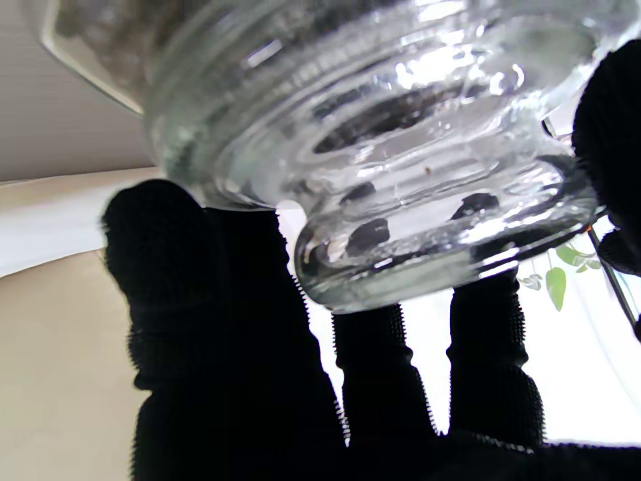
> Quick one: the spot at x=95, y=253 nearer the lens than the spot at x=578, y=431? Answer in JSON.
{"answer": true}
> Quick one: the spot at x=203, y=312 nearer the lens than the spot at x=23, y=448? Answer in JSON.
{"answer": true}
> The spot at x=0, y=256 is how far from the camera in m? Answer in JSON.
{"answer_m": 0.306}
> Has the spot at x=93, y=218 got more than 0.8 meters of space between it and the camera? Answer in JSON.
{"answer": false}
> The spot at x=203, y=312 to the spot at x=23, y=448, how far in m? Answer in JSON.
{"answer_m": 0.315}
